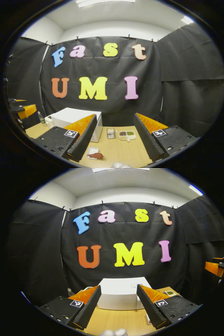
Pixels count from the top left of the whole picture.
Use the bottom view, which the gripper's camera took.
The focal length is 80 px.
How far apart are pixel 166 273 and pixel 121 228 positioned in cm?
90.1

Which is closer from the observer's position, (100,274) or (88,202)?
(100,274)

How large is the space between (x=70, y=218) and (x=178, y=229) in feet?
5.389

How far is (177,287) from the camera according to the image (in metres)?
0.678

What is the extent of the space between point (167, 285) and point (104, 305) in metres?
0.892

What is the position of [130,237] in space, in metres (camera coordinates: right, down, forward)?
(0.221, -0.192, 0.851)

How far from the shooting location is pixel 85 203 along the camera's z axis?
3.114 ft

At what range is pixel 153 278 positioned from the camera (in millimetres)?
774

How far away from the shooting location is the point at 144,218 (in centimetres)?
83.8

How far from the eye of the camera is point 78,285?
33.79 inches

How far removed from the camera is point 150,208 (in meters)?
0.838

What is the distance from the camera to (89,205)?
0.922 meters

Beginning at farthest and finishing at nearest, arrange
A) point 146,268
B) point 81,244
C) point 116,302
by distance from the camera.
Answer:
point 81,244 → point 146,268 → point 116,302

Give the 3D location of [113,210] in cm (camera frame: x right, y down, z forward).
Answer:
(0.7, -64.7, 89.0)

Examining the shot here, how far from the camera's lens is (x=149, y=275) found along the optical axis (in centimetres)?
77.6

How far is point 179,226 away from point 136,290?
3.831 feet

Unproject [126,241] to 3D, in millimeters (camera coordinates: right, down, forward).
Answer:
(164, -139, 853)

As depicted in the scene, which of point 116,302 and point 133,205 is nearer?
point 116,302

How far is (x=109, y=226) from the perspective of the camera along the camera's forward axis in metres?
0.883

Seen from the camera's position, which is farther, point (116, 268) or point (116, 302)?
point (116, 268)

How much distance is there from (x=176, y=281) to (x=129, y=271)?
2.504 feet

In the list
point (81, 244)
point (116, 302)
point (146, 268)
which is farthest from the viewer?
point (81, 244)

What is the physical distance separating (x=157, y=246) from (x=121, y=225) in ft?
1.783
